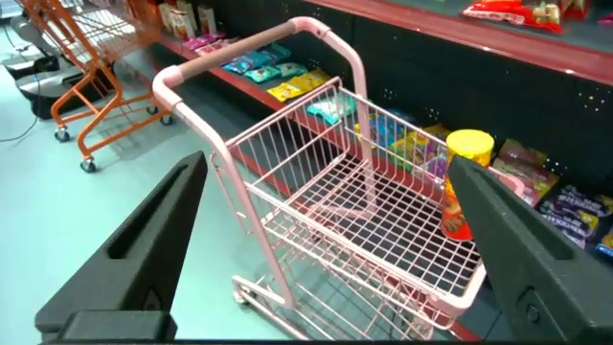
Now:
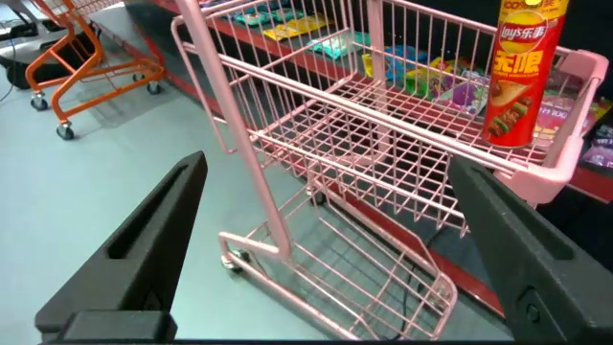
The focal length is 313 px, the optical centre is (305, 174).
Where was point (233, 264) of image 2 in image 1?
[243, 300]
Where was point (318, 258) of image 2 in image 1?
[314, 294]
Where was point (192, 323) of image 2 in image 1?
out of view
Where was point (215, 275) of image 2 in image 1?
[227, 306]
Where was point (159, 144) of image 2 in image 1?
hidden
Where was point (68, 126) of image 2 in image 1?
[91, 161]
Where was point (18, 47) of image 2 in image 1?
[43, 82]
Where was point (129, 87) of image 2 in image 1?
[145, 122]
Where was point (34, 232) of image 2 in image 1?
[65, 263]
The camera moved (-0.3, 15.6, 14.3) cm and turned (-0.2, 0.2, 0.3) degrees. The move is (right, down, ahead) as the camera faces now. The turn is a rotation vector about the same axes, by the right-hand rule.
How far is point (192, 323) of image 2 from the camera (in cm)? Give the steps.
Match in image 1: out of view, so can't triangulate
Depth by eye ≈ 84.7 cm
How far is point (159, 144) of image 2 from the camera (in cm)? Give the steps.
Match in image 1: hidden, so can't triangulate
Depth by eye ≈ 141.9 cm
